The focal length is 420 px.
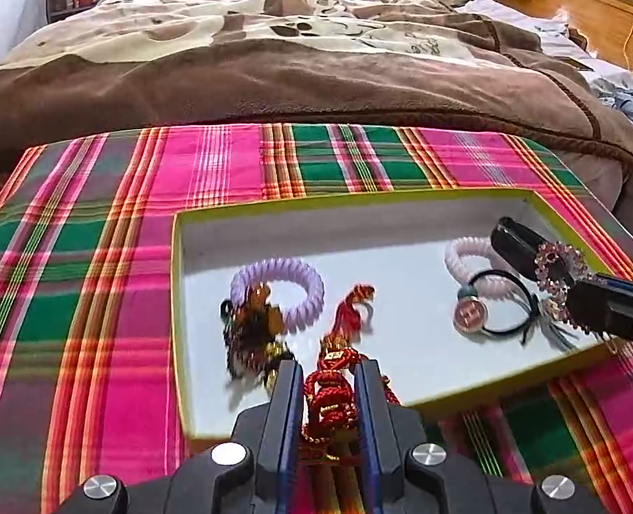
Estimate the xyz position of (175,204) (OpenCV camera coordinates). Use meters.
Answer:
(-0.109, -0.041, 0.313)

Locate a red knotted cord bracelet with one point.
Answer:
[328, 402]

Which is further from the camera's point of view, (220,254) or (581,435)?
(220,254)

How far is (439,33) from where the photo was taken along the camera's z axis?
113.7cm

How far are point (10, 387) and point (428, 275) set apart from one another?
0.873 ft

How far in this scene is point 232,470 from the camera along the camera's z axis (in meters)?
0.07

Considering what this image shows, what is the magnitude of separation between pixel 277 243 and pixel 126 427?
150 mm

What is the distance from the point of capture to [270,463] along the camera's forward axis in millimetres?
76

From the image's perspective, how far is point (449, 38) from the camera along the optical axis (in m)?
1.14

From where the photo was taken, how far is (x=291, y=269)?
0.26 metres

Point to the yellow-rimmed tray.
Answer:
(181, 319)

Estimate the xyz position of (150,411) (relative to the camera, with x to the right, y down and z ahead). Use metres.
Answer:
(-0.081, 0.075, 0.185)

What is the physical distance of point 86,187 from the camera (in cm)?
32.3

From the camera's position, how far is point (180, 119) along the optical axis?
2.127ft

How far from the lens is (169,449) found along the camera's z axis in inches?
6.76

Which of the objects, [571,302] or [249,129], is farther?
[249,129]

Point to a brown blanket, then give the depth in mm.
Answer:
(267,78), 712 mm

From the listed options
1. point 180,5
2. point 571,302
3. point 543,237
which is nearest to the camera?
point 571,302

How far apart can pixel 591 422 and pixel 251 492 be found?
21.5 centimetres

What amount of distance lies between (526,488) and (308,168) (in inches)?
12.83
